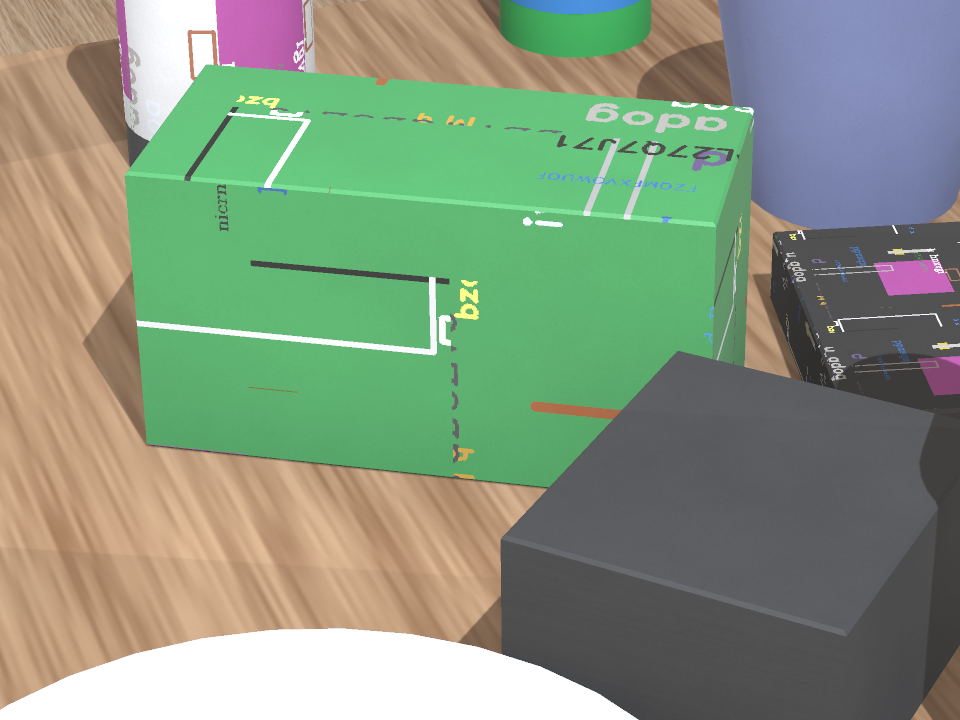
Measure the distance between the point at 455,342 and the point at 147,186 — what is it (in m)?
0.081

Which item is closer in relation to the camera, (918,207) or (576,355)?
(576,355)

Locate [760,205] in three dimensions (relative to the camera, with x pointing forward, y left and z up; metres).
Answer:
(0.823, -0.081, 0.044)

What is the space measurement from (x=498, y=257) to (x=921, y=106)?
172 mm

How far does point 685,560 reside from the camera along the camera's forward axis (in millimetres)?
576

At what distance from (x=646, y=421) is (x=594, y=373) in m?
0.054

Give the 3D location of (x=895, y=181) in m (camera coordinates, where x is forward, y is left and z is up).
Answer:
(0.798, -0.116, 0.050)

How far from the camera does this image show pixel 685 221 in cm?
65.1

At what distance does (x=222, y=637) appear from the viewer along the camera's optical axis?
0.602 metres

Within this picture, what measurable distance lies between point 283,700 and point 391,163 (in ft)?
0.475

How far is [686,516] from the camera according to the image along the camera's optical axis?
23.22 inches

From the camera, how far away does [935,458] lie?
608 millimetres

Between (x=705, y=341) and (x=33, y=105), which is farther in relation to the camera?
(x=33, y=105)

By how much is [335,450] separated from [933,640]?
0.537ft

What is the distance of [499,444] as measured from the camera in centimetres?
69.1

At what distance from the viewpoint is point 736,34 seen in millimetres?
794

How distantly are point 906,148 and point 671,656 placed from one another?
0.257 meters

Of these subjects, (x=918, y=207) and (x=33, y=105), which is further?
(x=33, y=105)

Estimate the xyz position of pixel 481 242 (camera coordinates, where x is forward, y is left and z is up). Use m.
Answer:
(0.664, 0.000, 0.027)

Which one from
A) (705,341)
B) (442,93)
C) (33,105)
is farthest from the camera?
(33,105)

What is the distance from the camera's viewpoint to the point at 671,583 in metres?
0.569

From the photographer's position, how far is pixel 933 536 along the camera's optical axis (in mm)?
594

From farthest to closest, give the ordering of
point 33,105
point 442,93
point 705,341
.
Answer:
1. point 33,105
2. point 442,93
3. point 705,341
